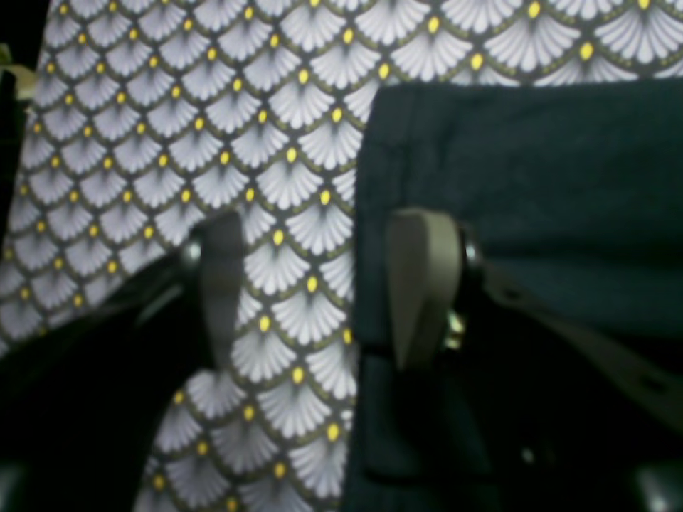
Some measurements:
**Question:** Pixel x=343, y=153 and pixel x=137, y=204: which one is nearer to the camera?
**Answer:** pixel x=343, y=153

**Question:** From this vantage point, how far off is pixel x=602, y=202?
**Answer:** 14.5 centimetres

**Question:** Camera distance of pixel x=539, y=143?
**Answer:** 15.4 centimetres

